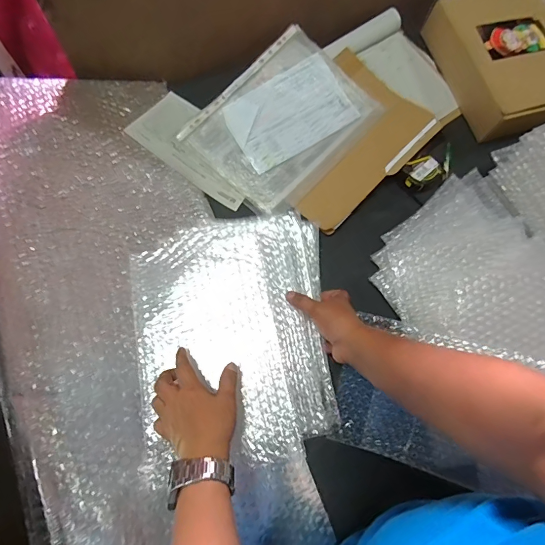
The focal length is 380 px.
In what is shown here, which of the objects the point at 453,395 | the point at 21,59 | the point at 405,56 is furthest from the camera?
the point at 21,59

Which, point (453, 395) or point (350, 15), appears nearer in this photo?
point (453, 395)

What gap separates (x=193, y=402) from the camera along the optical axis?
0.413m

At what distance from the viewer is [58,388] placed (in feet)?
1.458

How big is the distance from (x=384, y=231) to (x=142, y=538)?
0.529 meters

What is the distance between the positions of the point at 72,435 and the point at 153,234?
0.923 ft

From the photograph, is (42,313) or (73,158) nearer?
(42,313)

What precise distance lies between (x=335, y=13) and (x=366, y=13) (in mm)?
66

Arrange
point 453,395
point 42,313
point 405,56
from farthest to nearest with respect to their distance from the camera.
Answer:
point 405,56 → point 42,313 → point 453,395

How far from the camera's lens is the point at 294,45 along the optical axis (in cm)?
68.6

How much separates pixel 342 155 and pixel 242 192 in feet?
0.609

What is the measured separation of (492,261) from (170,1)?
63.4 centimetres

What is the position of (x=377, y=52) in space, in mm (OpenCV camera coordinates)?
(201, -423, 730)

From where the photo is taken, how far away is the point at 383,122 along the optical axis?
0.668 meters

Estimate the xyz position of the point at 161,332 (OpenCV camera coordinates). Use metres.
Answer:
(-0.148, 0.080, 0.507)

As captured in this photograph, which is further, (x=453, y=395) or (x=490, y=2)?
(x=490, y=2)

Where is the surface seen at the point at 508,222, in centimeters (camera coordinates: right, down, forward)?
(33.9, -7.1, 54.7)

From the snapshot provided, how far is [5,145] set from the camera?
0.522m

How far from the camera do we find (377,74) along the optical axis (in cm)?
72.3

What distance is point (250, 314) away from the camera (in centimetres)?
51.6

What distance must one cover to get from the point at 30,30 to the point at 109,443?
1064 mm

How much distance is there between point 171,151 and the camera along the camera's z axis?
0.631 meters

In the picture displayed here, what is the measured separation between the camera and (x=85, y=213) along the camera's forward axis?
0.538m
